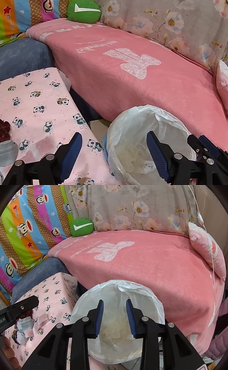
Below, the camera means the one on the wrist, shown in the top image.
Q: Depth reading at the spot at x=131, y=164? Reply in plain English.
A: The distance from the camera to the spot at x=131, y=164 is 388 millimeters.
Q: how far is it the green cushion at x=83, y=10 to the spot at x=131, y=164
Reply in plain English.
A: In the real scene, the green cushion at x=83, y=10 and the spot at x=131, y=164 are separated by 1271 millimeters, point to point.
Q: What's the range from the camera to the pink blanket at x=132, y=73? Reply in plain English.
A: Measured from the camera, the pink blanket at x=132, y=73 is 434 millimeters away.
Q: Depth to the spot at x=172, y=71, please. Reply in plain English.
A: The estimated depth of the spot at x=172, y=71 from the camera is 546 millimeters.
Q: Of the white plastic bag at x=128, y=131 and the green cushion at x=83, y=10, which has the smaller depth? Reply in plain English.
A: Between the white plastic bag at x=128, y=131 and the green cushion at x=83, y=10, the lens is nearest to the white plastic bag.
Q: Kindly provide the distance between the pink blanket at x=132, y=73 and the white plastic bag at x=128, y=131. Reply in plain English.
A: A string stretched from the pink blanket at x=132, y=73 to the white plastic bag at x=128, y=131 would measure 209 millimeters.
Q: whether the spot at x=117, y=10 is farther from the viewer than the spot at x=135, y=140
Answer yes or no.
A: yes
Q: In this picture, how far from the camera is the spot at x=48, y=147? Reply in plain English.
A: From the lens, the spot at x=48, y=147 is about 200 millimeters away.
